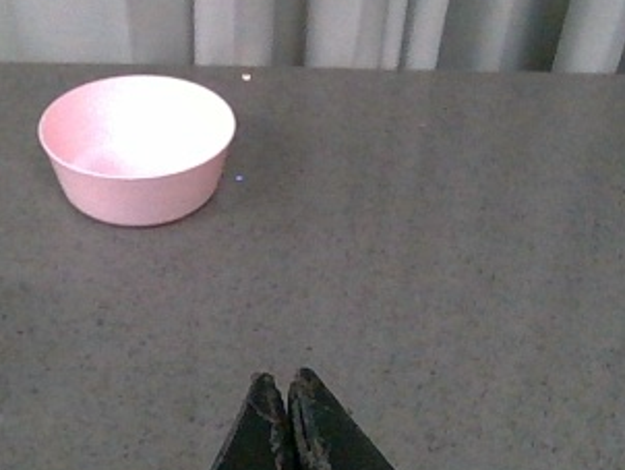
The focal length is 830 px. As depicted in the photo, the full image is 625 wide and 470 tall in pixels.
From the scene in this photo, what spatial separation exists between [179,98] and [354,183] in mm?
128

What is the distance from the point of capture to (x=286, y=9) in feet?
2.166

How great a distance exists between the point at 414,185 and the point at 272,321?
16.4cm

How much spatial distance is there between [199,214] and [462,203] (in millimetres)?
167

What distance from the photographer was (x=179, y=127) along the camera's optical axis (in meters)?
0.540

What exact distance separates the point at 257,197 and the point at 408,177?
105 millimetres

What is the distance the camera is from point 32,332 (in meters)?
0.413

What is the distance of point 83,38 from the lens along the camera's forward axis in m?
0.654

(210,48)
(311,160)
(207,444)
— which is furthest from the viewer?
(210,48)

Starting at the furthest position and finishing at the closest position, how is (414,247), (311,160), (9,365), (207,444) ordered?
(311,160) > (414,247) > (9,365) > (207,444)

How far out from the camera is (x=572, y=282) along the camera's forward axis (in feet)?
1.584

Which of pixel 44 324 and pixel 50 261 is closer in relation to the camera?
pixel 44 324

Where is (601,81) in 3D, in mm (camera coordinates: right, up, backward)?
(232, 125, -694)

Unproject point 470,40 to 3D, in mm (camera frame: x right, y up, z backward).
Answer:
(129, 161, -693)

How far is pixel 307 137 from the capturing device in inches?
23.12

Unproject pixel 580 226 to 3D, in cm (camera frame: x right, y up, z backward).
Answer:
(16.3, 0.6, -52.8)

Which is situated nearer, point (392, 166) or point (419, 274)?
point (419, 274)

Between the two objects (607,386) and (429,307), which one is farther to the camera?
(429,307)

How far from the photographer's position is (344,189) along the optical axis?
54.0 cm

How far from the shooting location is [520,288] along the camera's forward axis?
47.5cm

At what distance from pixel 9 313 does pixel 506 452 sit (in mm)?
255

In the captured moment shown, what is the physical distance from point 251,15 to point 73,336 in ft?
1.080

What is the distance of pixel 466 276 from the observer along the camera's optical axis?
1.572 feet
